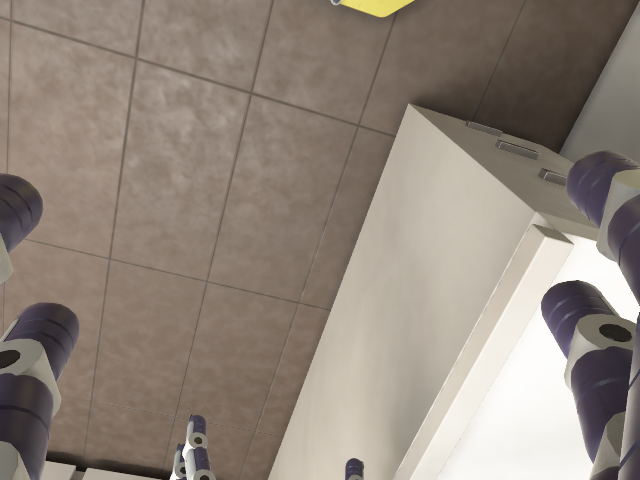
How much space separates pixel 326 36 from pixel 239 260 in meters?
0.69

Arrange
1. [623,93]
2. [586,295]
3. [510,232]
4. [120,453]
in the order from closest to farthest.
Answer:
[586,295] < [510,232] < [623,93] < [120,453]

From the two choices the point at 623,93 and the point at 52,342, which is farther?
the point at 623,93

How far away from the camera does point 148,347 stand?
160.3 centimetres

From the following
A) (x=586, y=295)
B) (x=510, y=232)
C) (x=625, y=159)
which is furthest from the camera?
(x=510, y=232)

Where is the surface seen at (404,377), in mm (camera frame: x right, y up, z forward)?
(148, -241, 831)

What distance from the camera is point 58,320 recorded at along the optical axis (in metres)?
0.20

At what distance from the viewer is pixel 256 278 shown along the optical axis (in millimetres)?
1503

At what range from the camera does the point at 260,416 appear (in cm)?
176.1

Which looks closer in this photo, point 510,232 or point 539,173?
point 510,232

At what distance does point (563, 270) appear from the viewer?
466mm

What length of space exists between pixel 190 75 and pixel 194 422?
0.92 m

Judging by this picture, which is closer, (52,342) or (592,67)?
(52,342)

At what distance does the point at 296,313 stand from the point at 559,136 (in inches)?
37.48

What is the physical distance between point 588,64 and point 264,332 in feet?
4.05

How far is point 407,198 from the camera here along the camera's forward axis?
105.7 cm

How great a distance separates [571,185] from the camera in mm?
185

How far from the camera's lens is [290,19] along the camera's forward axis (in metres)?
1.18

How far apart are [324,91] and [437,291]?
2.293 feet

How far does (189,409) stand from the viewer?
173.1cm

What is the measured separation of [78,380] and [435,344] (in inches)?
55.27

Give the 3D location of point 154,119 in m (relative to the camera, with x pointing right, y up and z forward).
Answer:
(-0.445, 0.324, 1.275)

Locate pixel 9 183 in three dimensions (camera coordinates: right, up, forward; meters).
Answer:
(-0.114, 0.021, 0.175)
